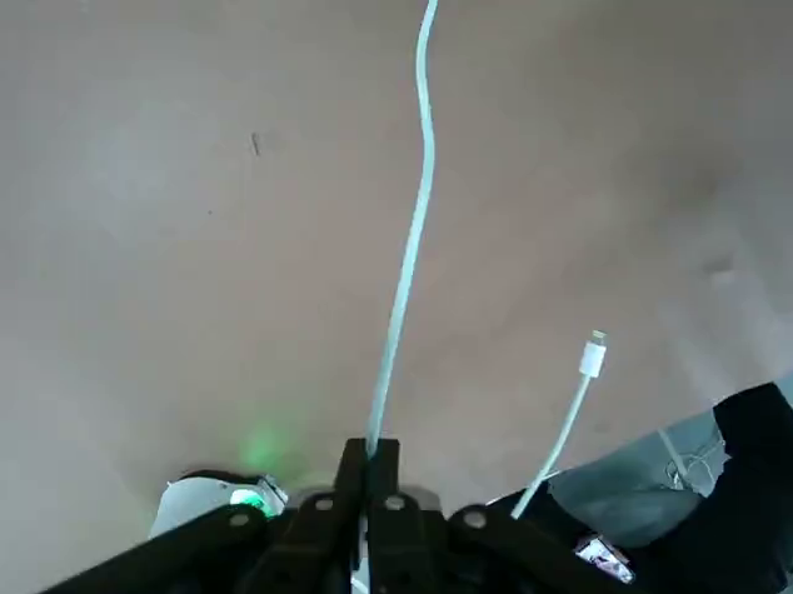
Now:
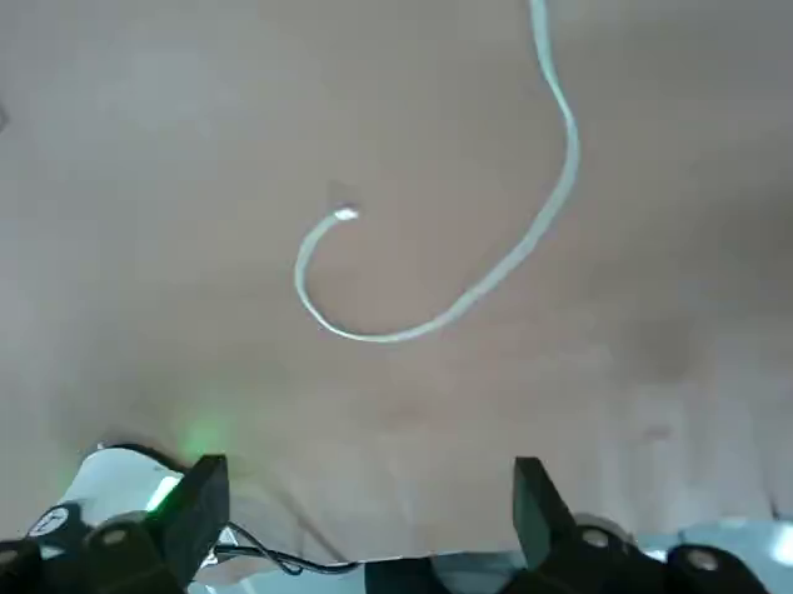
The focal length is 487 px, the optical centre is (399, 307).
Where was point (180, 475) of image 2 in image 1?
[250, 486]
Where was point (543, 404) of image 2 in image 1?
[573, 284]
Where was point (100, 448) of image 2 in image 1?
[170, 484]
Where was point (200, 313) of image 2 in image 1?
[195, 322]
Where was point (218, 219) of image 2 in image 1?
[167, 222]
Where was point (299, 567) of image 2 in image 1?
hidden
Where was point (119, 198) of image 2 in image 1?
[75, 239]
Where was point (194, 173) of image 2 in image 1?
[125, 185]
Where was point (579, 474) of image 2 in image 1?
[648, 348]
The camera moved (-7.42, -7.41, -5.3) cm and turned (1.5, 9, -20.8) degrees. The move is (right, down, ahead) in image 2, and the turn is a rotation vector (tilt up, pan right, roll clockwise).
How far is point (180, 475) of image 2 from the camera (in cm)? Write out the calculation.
Match in image 1: (250, 486)
Lens distortion: small
Corrected for the turn = (250, 486) rotated by (-1.5, -9, 20.8) degrees = (98, 430)
Parallax in x = 98 - 180 = -82 px
Pixels from centre = 98 - 399 = -301 px
Depth = (focal length × move right - pixels from centre × move ahead) / parallax = (487 × (-7.42) - (-301) × (-5.3)) / (-82) = (-3613.54 - 1595.3) / (-82) = -5208.84 / (-82) = 63.5 cm
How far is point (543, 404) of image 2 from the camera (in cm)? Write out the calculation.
Match in image 1: (573, 284)
Lens distortion: small
Corrected for the turn = (573, 284) rotated by (-1.5, -9, 20.8) degrees = (487, 344)
Parallax in y = 344 - 404 = -60 px
Pixels from centre = 344 - 307 = 37 px
Depth = (focal length × move down - pixels from centre × move ahead) / parallax = (487 × (-7.41) - 37 × (-5.3)) / (-60) = (-3608.67 - (-196.1)) / (-60) = -3412.57 / (-60) = 56.9 cm
